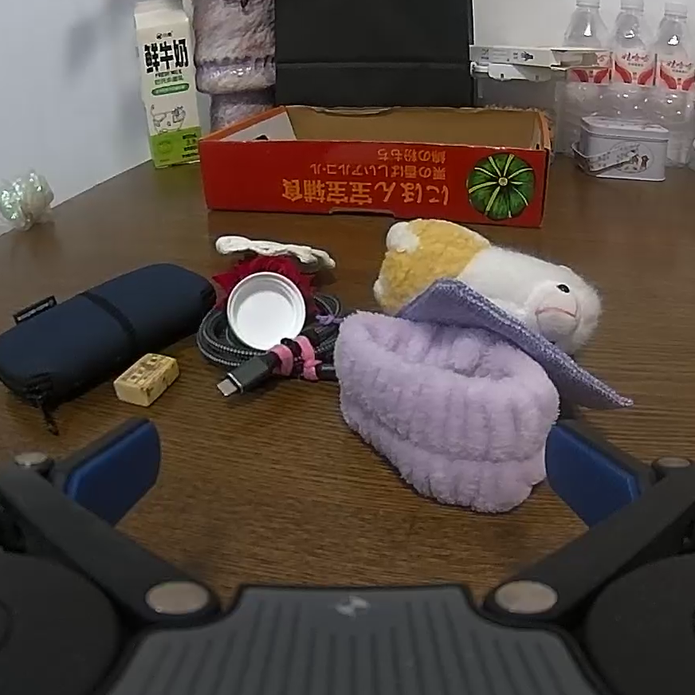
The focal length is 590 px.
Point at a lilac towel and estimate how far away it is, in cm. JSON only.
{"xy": [457, 408], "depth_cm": 20.5}
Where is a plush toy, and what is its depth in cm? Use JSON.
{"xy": [541, 293], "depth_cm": 28.6}
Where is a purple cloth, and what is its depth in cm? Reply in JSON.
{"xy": [448, 300], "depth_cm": 22.8}
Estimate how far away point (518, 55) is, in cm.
64.5
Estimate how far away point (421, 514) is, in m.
0.218
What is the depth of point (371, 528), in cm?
21.3
